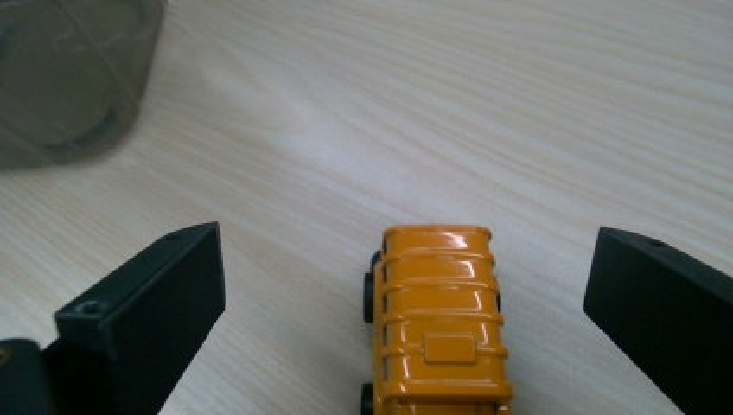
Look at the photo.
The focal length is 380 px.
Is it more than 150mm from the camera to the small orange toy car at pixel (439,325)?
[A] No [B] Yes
A
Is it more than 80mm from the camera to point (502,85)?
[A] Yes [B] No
A
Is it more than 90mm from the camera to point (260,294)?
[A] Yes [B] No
A
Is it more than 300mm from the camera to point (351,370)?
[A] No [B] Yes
A
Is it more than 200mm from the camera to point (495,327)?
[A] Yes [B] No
B
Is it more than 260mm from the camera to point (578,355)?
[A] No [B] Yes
A
